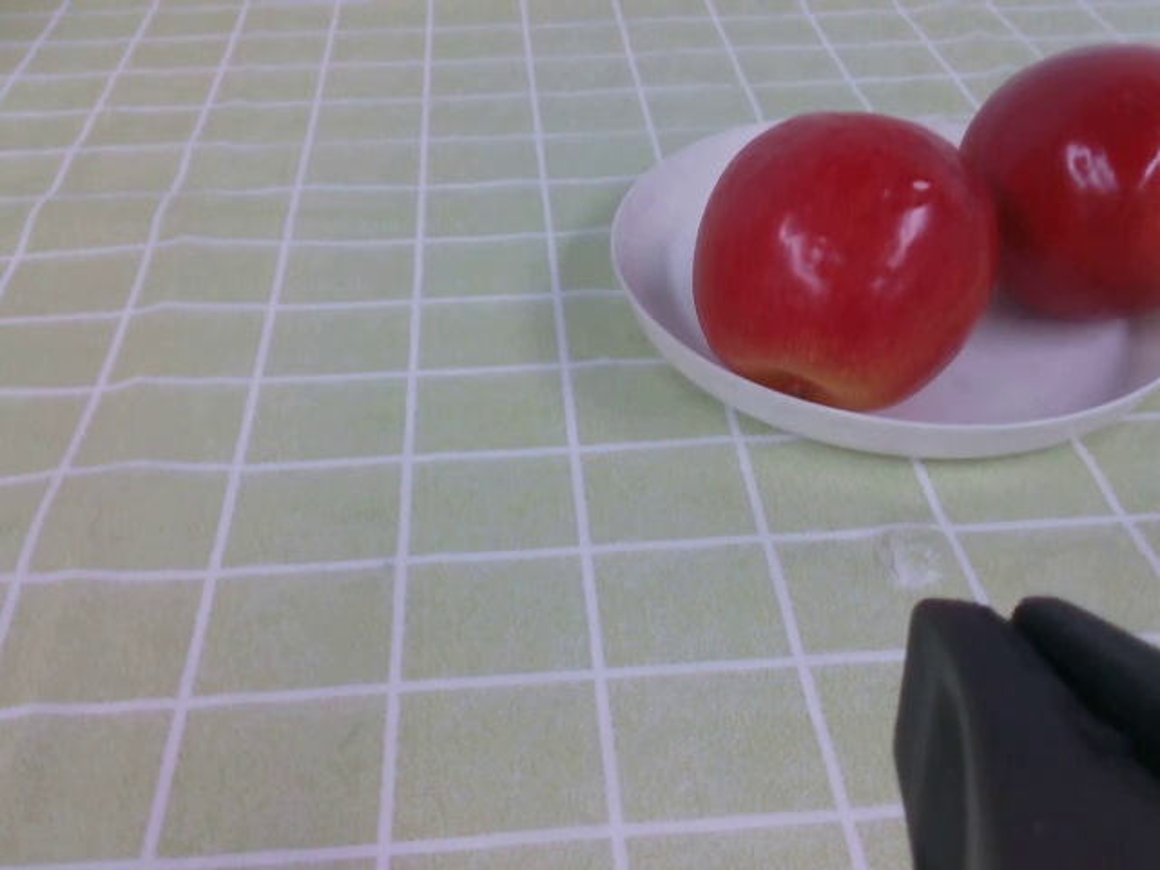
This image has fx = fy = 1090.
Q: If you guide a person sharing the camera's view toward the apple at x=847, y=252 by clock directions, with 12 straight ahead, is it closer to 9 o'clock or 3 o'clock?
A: 3 o'clock.
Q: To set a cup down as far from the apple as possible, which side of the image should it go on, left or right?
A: Left.
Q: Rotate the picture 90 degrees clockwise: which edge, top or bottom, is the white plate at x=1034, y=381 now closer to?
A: Bottom.
